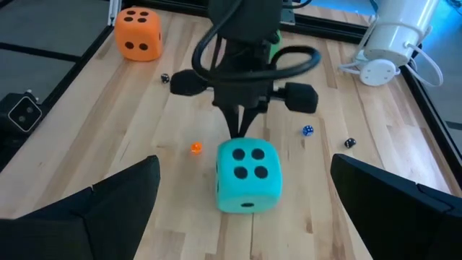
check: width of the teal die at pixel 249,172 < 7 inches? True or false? True
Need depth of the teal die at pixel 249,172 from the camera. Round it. Around 27 centimetres
